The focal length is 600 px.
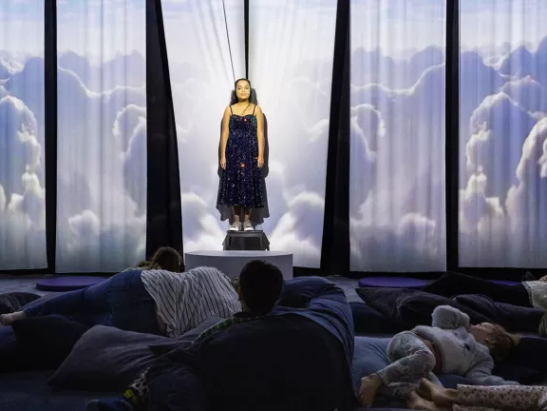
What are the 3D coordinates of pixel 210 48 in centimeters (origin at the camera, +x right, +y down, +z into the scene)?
(-64, -159, 606)

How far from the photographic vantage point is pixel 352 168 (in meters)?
5.82

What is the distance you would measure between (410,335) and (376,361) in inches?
6.6

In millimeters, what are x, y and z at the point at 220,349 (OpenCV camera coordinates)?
(-148, 404, 1690)

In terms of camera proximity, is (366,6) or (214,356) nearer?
(214,356)

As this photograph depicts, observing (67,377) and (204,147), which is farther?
(204,147)

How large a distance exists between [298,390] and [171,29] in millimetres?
4992

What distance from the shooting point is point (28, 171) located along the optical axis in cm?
575

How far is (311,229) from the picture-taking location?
592cm

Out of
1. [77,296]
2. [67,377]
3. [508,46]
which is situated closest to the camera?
[67,377]

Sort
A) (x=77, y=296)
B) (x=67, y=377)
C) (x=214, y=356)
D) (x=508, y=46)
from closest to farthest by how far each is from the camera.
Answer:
(x=214, y=356) → (x=67, y=377) → (x=77, y=296) → (x=508, y=46)

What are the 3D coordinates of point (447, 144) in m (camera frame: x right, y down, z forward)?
(1.63, -0.57, 5.76)

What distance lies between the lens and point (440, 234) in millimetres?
5735

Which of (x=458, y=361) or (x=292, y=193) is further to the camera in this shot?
(x=292, y=193)

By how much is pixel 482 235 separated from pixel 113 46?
398 centimetres

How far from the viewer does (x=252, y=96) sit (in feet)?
18.9

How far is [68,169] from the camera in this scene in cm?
582

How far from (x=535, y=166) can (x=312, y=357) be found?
4679mm

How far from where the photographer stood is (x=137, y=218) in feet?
19.3

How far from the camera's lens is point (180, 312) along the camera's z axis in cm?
258

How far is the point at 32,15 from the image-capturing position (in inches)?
226

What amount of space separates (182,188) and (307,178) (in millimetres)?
1254

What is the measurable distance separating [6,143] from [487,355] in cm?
488
